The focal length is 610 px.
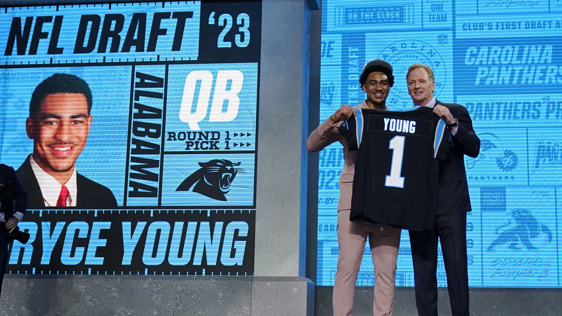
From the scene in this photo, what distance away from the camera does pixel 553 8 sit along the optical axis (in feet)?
16.4

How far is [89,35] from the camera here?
5250 mm

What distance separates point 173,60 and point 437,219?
8.98ft

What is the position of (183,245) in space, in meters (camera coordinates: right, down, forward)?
(-0.77, 0.69, 4.84)

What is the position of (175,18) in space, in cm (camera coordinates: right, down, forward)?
(-89, -118, 518)

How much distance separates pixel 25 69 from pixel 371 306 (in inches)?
139

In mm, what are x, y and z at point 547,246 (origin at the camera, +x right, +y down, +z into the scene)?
(2050, 683, 4703)

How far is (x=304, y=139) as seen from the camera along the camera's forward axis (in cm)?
487

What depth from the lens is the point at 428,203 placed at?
10.7ft

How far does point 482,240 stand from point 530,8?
6.41 ft

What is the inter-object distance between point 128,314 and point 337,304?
214 cm

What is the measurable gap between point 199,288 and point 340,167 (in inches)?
58.9

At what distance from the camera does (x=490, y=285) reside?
4719mm

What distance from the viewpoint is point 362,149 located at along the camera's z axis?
3264 millimetres

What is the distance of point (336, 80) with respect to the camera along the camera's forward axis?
5129 mm

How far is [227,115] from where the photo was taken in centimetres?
496

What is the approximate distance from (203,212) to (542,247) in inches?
104

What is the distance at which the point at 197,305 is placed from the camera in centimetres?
457
